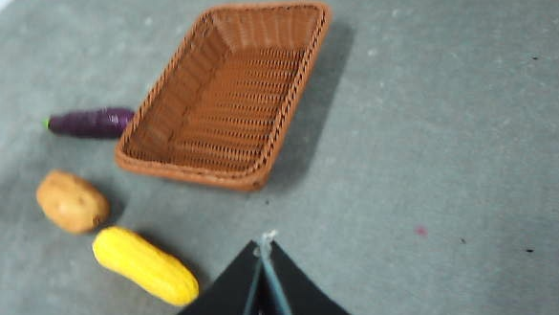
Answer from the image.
Question: Relative to my fingertips, how far to the side is the corn at (x=143, y=266)?
Answer: 11.6 centimetres to the left

Question: Is the corn at (x=143, y=266) still farther away than 12 centimetres along the line the tool tip is pointing?
Answer: yep

Question: In the end effector frame, what up/down move lines me up with the corn at (x=143, y=266)?
Answer: 16.4 centimetres down

